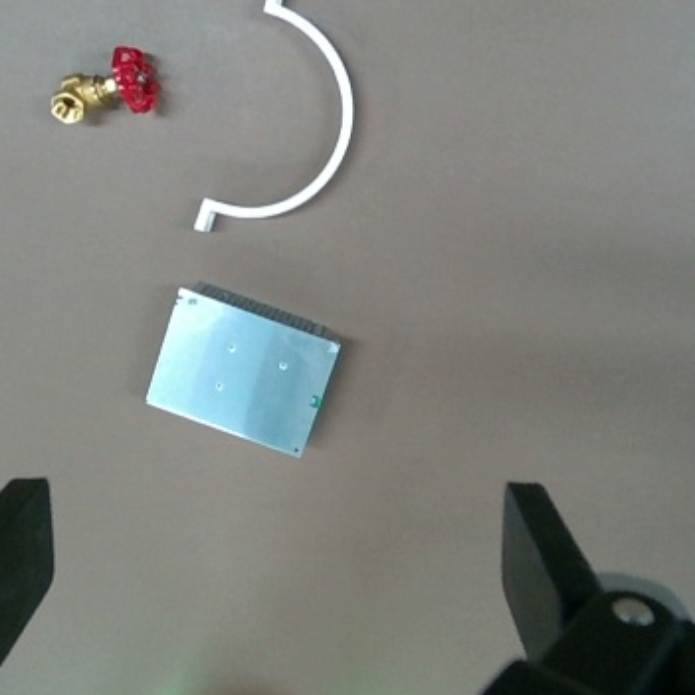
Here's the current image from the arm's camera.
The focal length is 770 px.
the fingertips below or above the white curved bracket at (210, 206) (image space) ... below
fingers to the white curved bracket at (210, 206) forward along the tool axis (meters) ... 0.43
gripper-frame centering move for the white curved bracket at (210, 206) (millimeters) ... left 79, up 45
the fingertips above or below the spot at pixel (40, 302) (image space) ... below
